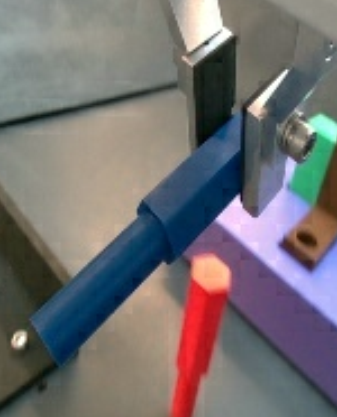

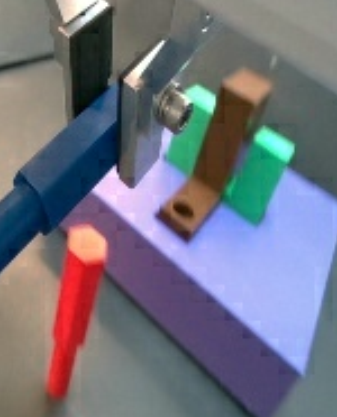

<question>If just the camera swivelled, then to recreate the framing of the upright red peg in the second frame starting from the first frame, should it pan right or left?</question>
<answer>right</answer>
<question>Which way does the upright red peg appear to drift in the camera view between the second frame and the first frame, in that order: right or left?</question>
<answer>right</answer>
